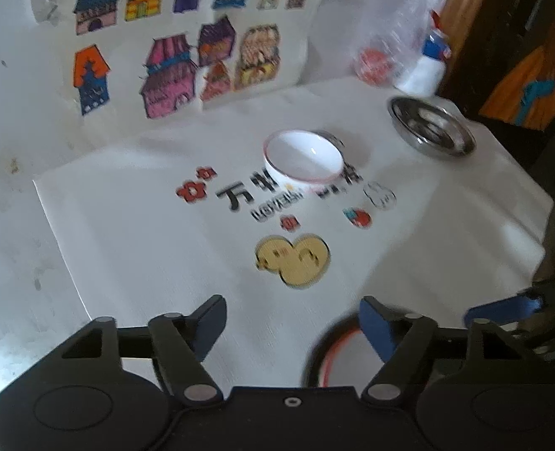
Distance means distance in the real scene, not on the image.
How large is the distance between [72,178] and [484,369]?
38.5 centimetres

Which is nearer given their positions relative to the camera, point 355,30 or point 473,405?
point 473,405

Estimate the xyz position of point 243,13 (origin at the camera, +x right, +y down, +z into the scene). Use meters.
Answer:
(-0.047, -0.280, 0.345)

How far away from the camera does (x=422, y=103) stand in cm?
50.7

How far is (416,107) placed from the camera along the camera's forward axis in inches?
19.69

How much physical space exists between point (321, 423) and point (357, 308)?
233mm

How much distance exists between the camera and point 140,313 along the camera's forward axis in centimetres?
23.6

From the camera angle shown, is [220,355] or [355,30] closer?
[220,355]

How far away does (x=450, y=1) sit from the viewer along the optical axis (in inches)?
19.01

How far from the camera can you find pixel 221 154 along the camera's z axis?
36.9 centimetres

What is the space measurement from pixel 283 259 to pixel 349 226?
0.284ft

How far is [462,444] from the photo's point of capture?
3.9 centimetres

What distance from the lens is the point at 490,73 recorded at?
70.7cm

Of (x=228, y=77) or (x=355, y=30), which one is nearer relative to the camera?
(x=228, y=77)

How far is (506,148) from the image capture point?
1.067 metres

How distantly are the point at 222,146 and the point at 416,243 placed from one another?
26.0cm

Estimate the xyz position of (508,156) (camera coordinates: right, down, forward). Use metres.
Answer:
(0.488, -0.149, 0.526)
